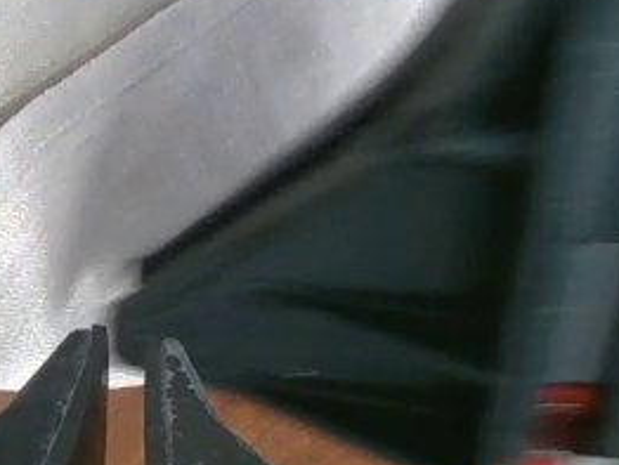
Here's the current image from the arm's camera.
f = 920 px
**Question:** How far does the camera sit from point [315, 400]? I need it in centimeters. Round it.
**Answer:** 18 cm

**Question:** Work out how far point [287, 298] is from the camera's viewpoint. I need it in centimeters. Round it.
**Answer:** 18 cm

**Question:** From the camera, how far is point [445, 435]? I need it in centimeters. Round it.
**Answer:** 18 cm

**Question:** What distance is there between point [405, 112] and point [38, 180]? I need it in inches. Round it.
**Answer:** 3 in

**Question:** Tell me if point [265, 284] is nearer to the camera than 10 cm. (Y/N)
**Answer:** N

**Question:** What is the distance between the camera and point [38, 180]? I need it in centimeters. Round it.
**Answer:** 20 cm

